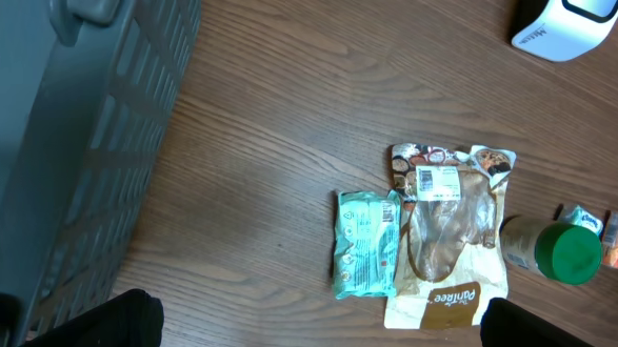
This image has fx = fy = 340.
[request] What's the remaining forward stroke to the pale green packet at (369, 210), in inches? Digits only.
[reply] 10.3
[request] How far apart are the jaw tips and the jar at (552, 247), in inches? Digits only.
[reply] 14.5
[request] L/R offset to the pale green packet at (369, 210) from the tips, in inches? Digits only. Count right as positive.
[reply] +2.1
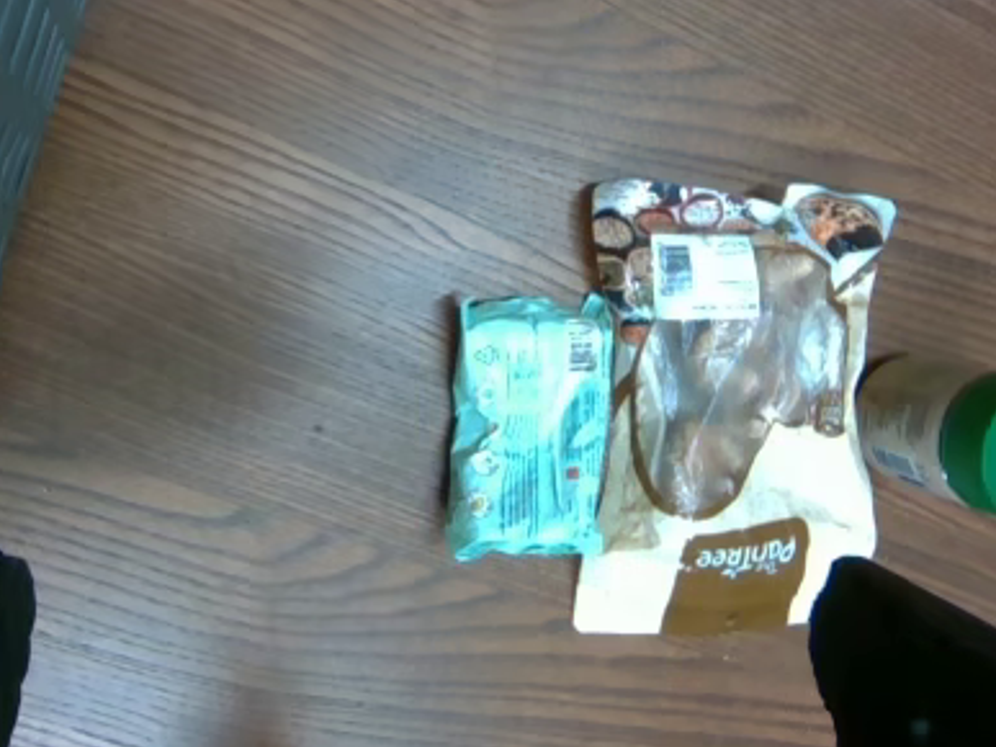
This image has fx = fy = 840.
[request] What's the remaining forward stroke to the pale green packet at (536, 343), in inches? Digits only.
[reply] 10.3
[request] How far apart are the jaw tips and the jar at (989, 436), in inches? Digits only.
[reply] 14.5
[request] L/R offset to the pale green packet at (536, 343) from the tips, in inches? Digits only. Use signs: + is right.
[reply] +2.1
